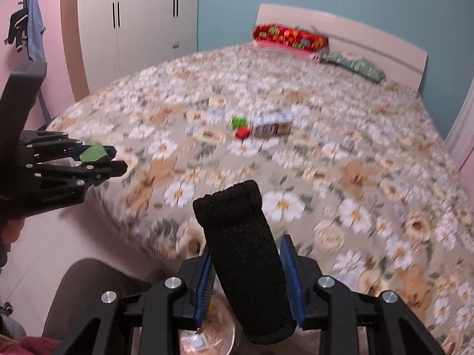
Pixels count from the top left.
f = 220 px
> Quick one: the green block or the black fabric-covered cylinder, which is farther out from the camera?
A) the green block B) the black fabric-covered cylinder
A)
> Give the depth of the bin relative to the camera.
A) 61.9 centimeters B) 8.1 centimeters C) 31.5 centimeters D) 16.0 centimeters
A)
> Would the black fabric-covered cylinder make it through a 7 centimeters-wide passage?
A) No B) Yes
B)
> Could you tell me how far apart the green block at (93, 153) and the bin at (209, 343) really are?
A) 73.1 centimeters B) 155.2 centimeters C) 329.3 centimeters
A)
